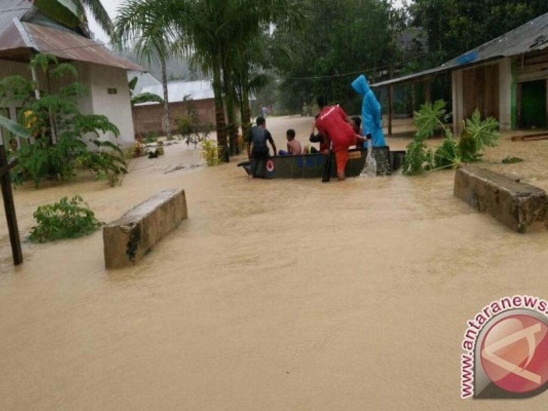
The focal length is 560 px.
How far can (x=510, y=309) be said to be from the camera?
8.82ft

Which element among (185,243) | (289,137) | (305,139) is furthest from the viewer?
(305,139)

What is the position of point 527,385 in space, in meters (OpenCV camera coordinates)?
(1.15, 0.81, 2.52)

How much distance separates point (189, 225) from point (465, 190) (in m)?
3.68

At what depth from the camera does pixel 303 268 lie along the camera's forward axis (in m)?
5.00

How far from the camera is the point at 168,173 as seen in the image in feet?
50.6

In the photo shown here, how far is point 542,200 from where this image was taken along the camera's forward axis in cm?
531

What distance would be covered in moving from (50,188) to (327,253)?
10.3m

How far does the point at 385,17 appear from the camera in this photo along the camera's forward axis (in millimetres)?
31010

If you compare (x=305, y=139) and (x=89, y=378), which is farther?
(x=305, y=139)

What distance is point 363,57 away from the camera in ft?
106

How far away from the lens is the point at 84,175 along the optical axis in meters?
15.8

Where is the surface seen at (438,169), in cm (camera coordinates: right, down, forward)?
(313, -69, 1061)

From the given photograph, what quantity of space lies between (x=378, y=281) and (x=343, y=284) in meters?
0.28

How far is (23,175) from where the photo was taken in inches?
572

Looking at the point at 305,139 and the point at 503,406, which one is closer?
the point at 503,406

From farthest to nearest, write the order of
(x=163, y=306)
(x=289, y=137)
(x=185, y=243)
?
(x=289, y=137) > (x=185, y=243) > (x=163, y=306)

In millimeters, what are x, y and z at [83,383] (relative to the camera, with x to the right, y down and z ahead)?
(-1106, 1033, 3242)

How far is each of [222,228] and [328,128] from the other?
12.2 ft

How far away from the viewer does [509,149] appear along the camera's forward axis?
13093 millimetres

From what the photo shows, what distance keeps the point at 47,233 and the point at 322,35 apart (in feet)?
94.9

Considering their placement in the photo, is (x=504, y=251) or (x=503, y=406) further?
(x=504, y=251)

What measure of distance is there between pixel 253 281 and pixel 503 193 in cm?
278
